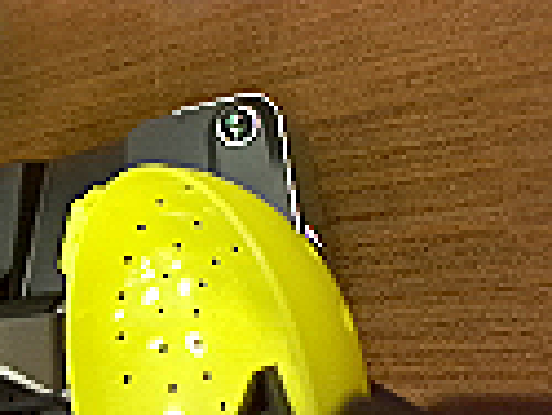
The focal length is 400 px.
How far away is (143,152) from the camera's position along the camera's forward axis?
0.553 m

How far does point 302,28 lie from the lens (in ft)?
2.695

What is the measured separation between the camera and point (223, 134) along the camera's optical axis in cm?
51.7

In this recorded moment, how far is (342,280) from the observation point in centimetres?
73.8

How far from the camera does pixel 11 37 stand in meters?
1.092

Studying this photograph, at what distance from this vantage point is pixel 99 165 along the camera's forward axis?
622mm

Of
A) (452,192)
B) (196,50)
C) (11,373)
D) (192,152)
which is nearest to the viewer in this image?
(11,373)

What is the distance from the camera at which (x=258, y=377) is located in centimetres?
12.5

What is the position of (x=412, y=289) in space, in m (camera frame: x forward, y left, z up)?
(0.715, -0.237, -0.143)

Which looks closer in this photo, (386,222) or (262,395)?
(262,395)

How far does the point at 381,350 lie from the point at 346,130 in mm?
405

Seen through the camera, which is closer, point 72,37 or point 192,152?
point 192,152

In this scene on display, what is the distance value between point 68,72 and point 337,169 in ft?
2.423

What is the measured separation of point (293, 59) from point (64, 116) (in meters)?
0.586

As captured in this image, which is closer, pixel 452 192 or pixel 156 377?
pixel 156 377

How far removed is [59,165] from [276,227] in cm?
60.8

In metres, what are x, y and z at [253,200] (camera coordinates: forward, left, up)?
(0.172, 0.010, 0.003)

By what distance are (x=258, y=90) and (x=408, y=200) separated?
0.368 m

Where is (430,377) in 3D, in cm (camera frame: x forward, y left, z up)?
(69.2, -25.9, -28.7)

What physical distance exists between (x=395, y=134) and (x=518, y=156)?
20.2 cm

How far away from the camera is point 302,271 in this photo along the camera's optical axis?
0.153m

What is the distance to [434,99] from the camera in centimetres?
74.1

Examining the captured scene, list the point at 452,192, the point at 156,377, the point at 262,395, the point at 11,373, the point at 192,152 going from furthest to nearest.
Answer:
the point at 452,192
the point at 192,152
the point at 11,373
the point at 156,377
the point at 262,395
